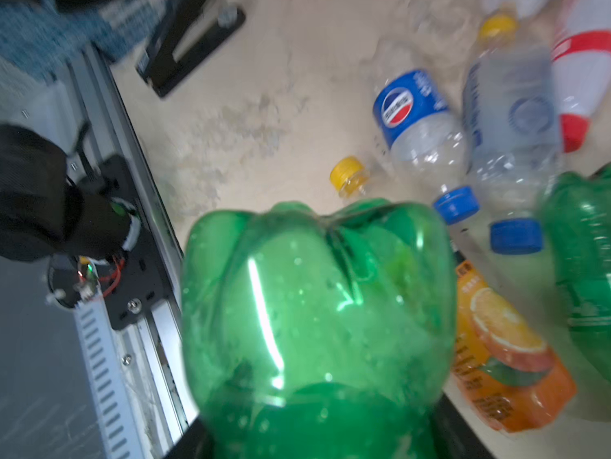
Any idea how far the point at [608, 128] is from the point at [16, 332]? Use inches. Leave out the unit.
25
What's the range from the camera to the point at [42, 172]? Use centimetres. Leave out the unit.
24
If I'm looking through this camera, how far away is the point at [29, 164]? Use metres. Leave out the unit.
0.23
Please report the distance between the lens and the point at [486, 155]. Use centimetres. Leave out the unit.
19
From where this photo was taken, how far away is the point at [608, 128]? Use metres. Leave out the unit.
0.21
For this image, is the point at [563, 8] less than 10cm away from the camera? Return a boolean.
false
